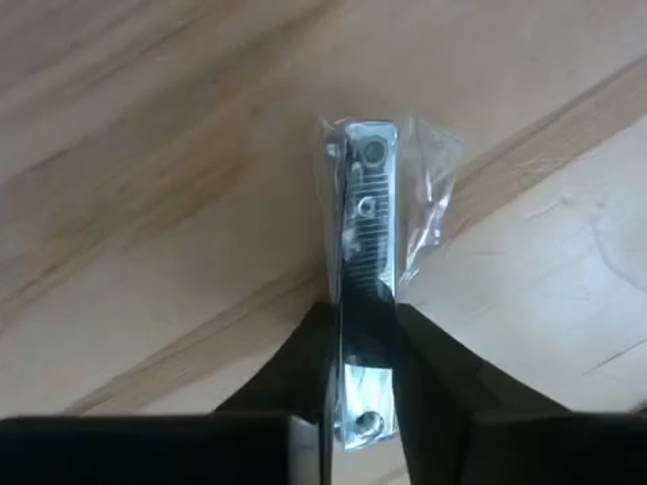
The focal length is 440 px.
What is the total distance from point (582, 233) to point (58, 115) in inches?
4.49

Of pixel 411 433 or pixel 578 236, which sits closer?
pixel 411 433

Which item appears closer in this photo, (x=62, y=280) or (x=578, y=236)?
(x=62, y=280)

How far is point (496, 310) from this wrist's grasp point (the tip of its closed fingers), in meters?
0.033

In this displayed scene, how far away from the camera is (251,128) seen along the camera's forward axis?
0.262 feet

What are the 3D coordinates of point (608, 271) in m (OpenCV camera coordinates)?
(0.074, 0.008, 0.112)

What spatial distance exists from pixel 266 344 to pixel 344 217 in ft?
0.116

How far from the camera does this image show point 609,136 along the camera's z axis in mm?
95

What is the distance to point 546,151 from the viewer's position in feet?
0.308

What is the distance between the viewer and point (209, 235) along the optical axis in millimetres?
87

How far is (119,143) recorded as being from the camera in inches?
3.01

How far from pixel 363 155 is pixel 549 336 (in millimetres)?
76

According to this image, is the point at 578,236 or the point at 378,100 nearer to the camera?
the point at 378,100

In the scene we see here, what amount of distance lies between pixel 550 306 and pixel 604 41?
0.208 feet

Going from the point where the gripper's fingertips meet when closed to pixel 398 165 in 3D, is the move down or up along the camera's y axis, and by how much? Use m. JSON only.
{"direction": "up", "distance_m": 0.036}

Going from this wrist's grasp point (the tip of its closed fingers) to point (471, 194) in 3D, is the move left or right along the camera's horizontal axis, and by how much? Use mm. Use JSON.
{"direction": "right", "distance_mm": 21}

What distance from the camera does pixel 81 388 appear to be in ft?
0.315

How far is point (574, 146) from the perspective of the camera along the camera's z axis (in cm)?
9.5

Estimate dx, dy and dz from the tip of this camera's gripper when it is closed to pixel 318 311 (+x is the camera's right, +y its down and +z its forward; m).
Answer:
(-0.012, -0.005, -0.012)

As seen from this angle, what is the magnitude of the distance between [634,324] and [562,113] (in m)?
0.071

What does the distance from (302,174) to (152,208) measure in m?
0.029

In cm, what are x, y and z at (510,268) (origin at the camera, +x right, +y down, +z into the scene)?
(4.5, 0.6, 10.5)

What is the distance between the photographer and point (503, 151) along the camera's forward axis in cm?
9.2

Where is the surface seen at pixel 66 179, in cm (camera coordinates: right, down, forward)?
(-4.6, -1.1, 7.7)

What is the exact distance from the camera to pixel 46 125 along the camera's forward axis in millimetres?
73
